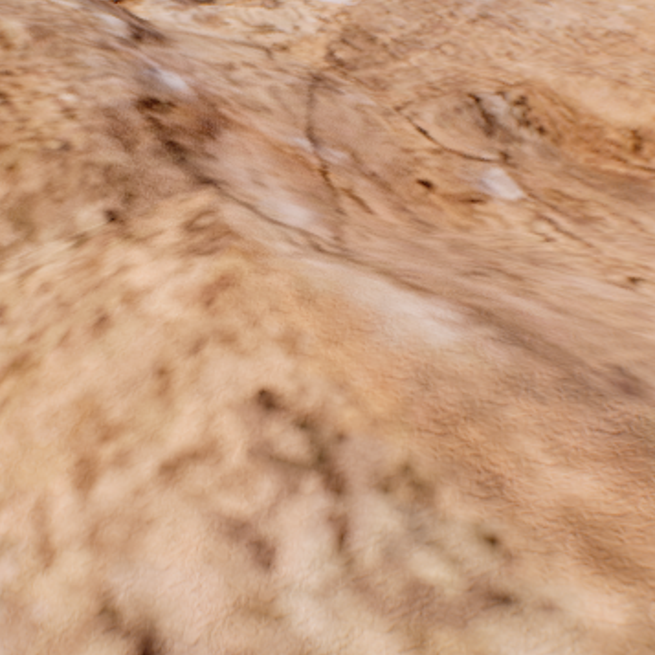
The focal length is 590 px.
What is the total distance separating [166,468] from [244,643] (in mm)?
683

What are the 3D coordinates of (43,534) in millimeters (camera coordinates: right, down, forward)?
(-1142, 813, 2375)

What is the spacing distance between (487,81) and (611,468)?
6692 mm

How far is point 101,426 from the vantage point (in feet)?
8.31

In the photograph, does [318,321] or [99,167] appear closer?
[318,321]

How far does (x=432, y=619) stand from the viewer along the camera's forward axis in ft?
6.20

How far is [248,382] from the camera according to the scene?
8.13 ft

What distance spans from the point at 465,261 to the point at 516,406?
5.64 feet

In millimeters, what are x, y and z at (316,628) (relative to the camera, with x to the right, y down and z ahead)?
(-49, 880, 1935)

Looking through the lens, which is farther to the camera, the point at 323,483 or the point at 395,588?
the point at 323,483

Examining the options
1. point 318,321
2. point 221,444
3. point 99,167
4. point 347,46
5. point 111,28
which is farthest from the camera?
point 347,46

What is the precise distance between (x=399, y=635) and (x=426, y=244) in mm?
2854

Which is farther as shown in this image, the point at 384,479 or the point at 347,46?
the point at 347,46

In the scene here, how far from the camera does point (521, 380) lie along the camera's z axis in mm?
2446

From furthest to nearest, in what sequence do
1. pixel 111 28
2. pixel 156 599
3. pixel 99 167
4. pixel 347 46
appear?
pixel 347 46 → pixel 111 28 → pixel 99 167 → pixel 156 599

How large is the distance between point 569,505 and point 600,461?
23 centimetres

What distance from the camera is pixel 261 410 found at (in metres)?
2.41

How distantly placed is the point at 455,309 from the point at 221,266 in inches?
44.3

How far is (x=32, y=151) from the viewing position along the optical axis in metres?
3.86

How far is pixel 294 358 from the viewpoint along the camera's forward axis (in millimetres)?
2531

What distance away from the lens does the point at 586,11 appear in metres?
9.32

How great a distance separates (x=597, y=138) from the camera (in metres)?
7.22

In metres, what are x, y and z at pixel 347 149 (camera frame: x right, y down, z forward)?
(0.19, -1.81, 5.78)
